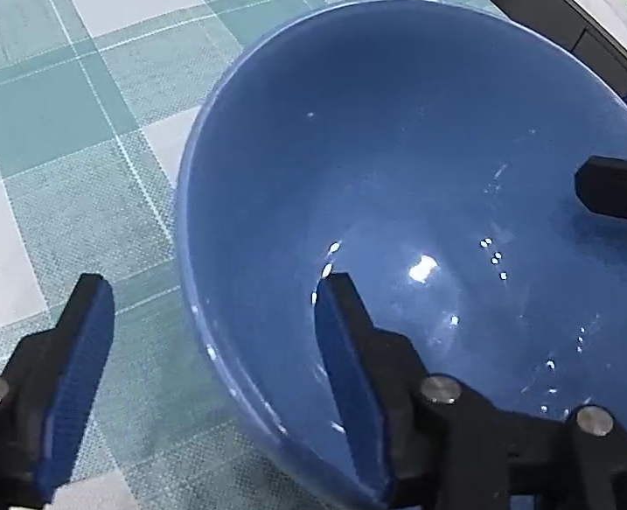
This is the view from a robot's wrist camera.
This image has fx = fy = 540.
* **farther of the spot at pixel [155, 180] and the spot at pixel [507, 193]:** The spot at pixel [155, 180]
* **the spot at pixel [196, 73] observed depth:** 27 cm
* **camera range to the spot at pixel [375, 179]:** 20 cm
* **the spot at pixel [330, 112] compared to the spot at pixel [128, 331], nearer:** The spot at pixel [330, 112]
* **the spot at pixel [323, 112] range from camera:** 18 cm
